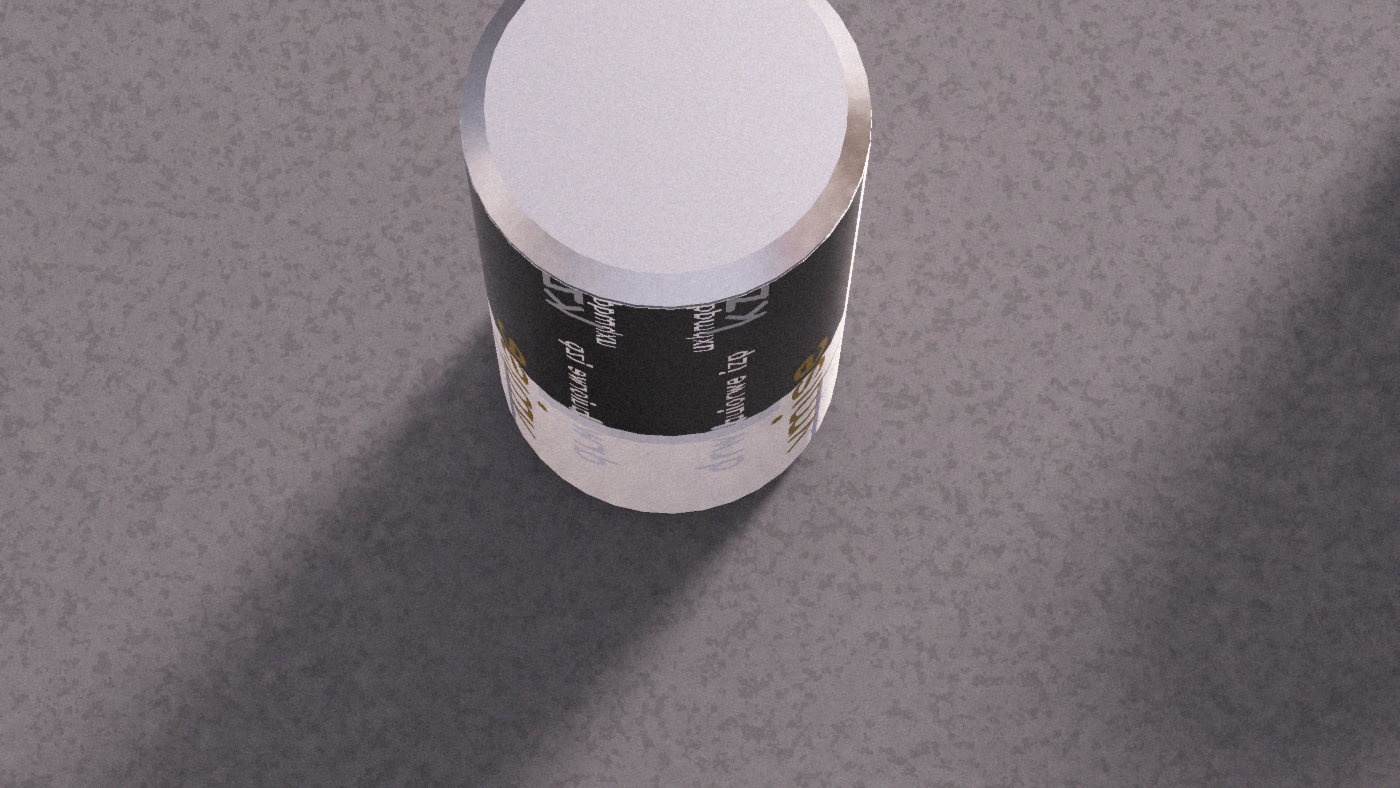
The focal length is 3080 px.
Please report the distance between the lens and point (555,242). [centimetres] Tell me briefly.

Around 48.2 centimeters.

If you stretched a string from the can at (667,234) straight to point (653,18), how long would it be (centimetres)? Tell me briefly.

Looks like 3.7 centimeters.

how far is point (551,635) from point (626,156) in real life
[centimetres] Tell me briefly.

approx 13.2 centimeters

